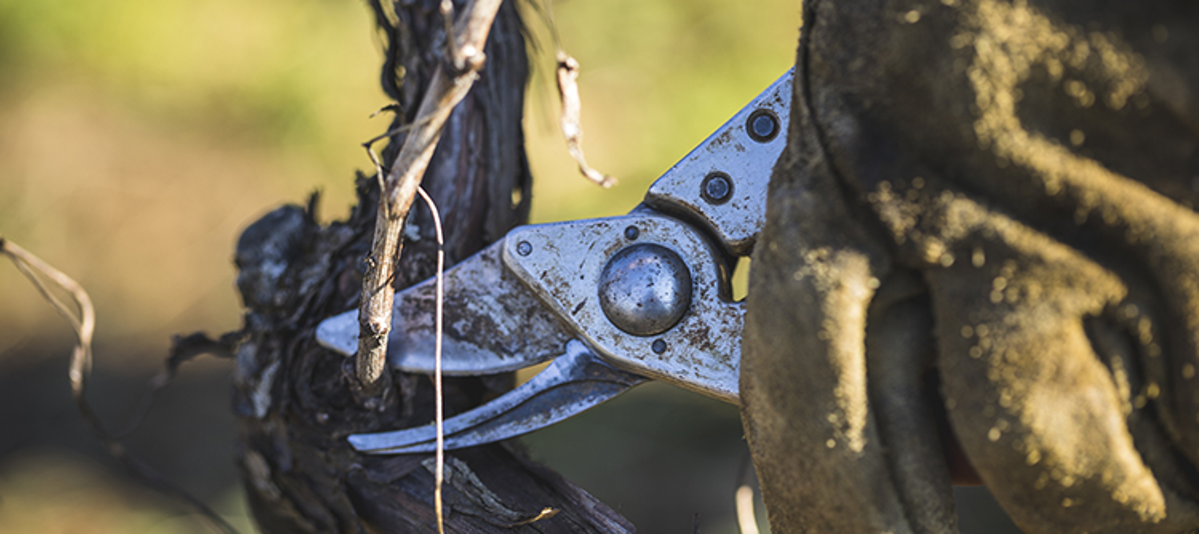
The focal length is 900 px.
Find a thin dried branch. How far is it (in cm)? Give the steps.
Location: (576, 119)
Edges: (558, 50), (600, 186)
Size in the image = sqrt((600 - 558)**2 + (186 - 50)**2) = 142 px
Physical size ~ 2.6 cm
Depth = focal length * physical size / size in the image = 900 * 2.6 / 142 = 16.5 cm
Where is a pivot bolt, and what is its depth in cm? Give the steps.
Location: (645, 290)
Edges: (613, 322), (678, 256)
Size in the image = sqrt((678 - 613)**2 + (322 - 256)**2) = 93 px
Physical size ~ 1.8 cm
Depth = focal length * physical size / size in the image = 900 * 1.8 / 93 = 17.4 cm
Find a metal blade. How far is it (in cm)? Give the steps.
Location: (517, 408)
Edges: (354, 446), (645, 379)
Size in the image = sqrt((645 - 354)**2 + (446 - 379)**2) = 299 px
Physical size ~ 6.2 cm
Depth = focal length * physical size / size in the image = 900 * 6.2 / 299 = 18.7 cm
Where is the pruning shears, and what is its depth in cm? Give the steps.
Location: (595, 296)
Edges: (352, 437), (784, 143)
Size in the image = sqrt((784 - 352)**2 + (437 - 143)**2) = 523 px
Physical size ~ 10.6 cm
Depth = focal length * physical size / size in the image = 900 * 10.6 / 523 = 18.2 cm
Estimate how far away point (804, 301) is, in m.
0.136
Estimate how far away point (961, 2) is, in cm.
12.7
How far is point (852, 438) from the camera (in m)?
0.138
